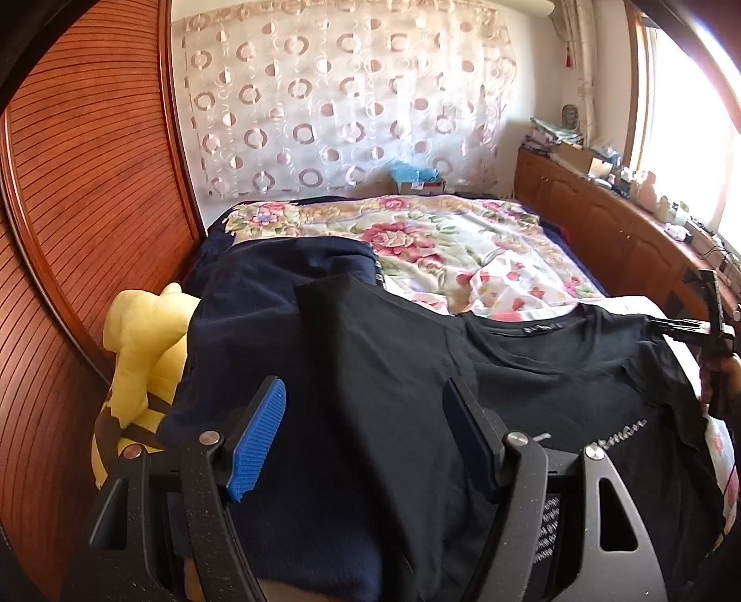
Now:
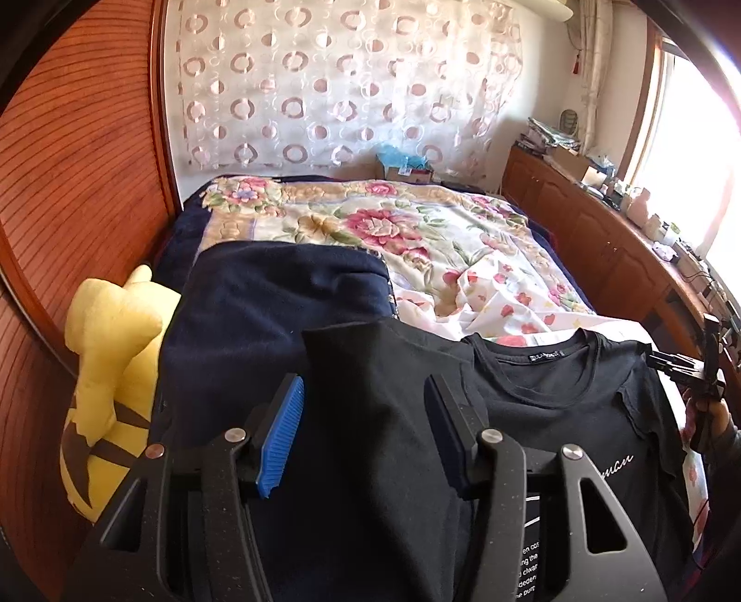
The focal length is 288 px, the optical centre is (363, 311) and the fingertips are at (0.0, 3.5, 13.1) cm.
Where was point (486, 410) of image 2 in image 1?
[474, 372]
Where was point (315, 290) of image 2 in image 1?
[312, 270]
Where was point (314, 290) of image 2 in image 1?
[311, 270]
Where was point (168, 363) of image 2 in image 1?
[195, 328]
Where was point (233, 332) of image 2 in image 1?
[247, 302]
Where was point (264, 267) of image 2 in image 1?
[271, 255]
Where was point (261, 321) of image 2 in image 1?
[270, 294]
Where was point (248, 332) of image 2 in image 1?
[258, 301]
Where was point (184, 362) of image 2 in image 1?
[207, 326]
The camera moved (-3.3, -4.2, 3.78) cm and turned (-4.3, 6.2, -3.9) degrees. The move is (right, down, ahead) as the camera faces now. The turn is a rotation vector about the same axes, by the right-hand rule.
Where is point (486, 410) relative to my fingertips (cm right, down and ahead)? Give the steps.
Match in image 1: (474, 372)
Lens distortion: too large to triangulate
Estimated depth ≈ 21.2 cm
Right of the camera ≈ 10.2 cm
Down from the camera ≈ 8.2 cm
From the fingertips = (right, down, depth) − fingertips = (10.2, 8.2, 21.2) − (0.0, 3.5, 13.1) = (10.2, 4.7, 8.1) cm
Is that point where the fingertips would close? no
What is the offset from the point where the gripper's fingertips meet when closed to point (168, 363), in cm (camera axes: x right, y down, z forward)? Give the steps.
Match in image 1: (195, 328)
Lens distortion: too large to triangulate
Estimated depth ≈ 14.6 cm
Right of the camera ≈ -12.0 cm
Down from the camera ≈ 3.2 cm
From the fingertips = (right, down, depth) − fingertips = (-12.0, 3.2, 14.6) − (0.0, 3.5, 13.1) = (-12.0, -0.3, 1.5) cm
Is that point where the fingertips would close? no
